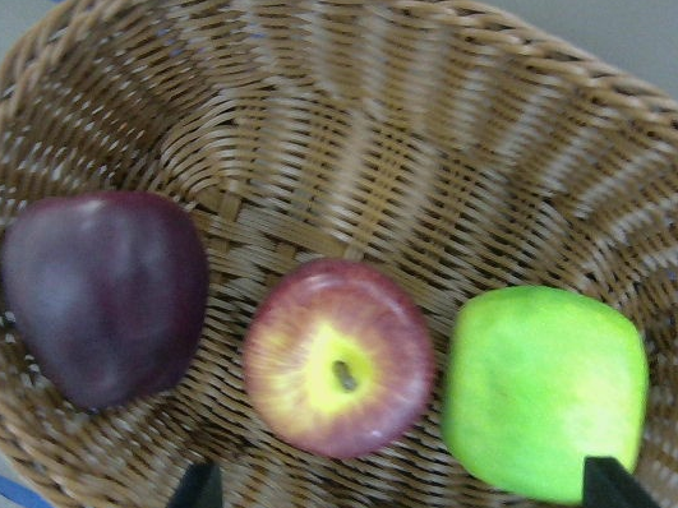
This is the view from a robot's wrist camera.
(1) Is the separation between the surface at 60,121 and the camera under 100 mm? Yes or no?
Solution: No.
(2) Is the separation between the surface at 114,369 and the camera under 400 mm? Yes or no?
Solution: Yes.
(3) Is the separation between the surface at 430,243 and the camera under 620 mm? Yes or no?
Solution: Yes.
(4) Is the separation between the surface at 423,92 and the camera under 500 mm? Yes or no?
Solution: Yes.
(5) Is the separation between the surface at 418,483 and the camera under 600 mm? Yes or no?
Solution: Yes.
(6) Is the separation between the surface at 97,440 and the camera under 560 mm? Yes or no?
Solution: Yes.
